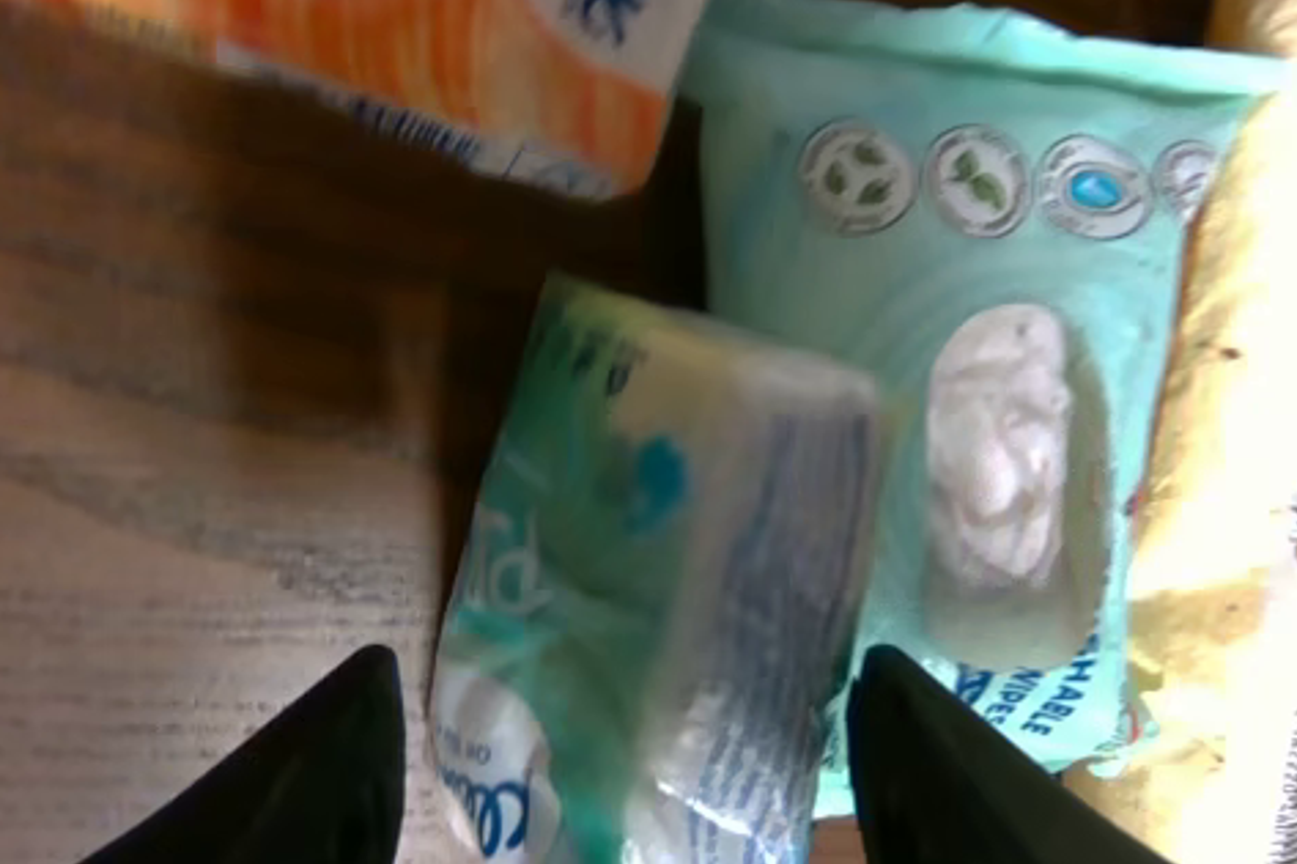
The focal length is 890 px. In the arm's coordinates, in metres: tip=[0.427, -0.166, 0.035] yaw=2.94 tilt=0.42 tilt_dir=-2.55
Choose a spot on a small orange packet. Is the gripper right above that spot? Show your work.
Small orange packet: at (481, 12)
Where the gripper would land: (609, 698)
Gap right in the image ≈ -0.011 m
Gap up in the image ≈ 0.071 m
Image right, in the arm's axes = (cos(yaw), sin(yaw)) = (cos(2.94), sin(2.94)) = (-0.980, 0.200)
Image up, in the arm's axes = (-sin(yaw), cos(yaw)) = (-0.200, -0.980)
Move = gap right × image right + gap up × image up = -0.011 × (-0.980, 0.200) + 0.071 × (-0.200, -0.980) = (-0.003, -0.072) m
Goal = tip + move = (0.427, -0.166) + (-0.003, -0.072) = (0.424, -0.238) m
Length of the move = √((-0.003)² + (-0.072)²) = 0.072 m
Lined up (within 0.02 m)? 0.072 ≥ 0.02, so no
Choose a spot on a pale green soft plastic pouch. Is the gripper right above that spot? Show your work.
Pale green soft plastic pouch: at (961, 157)
Where the gripper would land: (609, 698)
Gap right in the image ≈ 0.044 m
Gap up in the image ≈ 0.059 m
Image right, in the arm's axes = (cos(yaw), sin(yaw)) = (cos(2.94), sin(2.94)) = (-0.980, 0.200)
Image up, in the arm's axes = (-sin(yaw), cos(yaw)) = (-0.200, -0.980)
Move = gap right × image right + gap up × image up = 0.044 × (-0.980, 0.200) + 0.059 × (-0.200, -0.980) = (-0.055, -0.049) m
Goal = tip + move = (0.427, -0.166) + (-0.055, -0.049) = (0.372, -0.215) m
Length of the move = √((-0.055)² + (-0.049)²) = 0.074 m
Lined up (within 0.02 m)? 0.074 ≥ 0.02, so no
